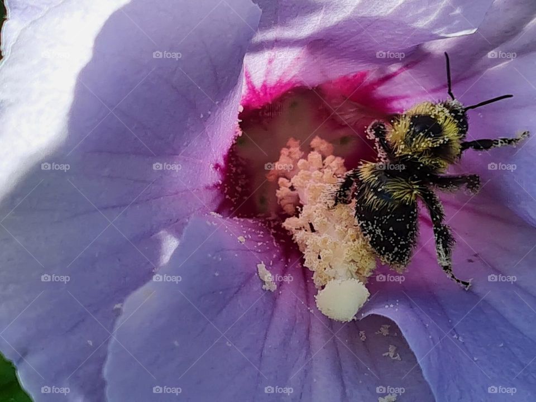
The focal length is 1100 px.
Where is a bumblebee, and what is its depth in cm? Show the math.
Pixel: (415, 178)
Endpoints: (376, 253), (448, 59)
Apparent size = sqrt((448 - 376)**2 + (253 - 59)**2) = 207 px
True size ~ 2.3 cm
Distance = focal length * true size / apparent size = 1100 * 2.3 / 207 = 12.2 cm
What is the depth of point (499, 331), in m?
0.124
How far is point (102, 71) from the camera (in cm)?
11.4
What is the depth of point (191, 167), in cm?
12.4
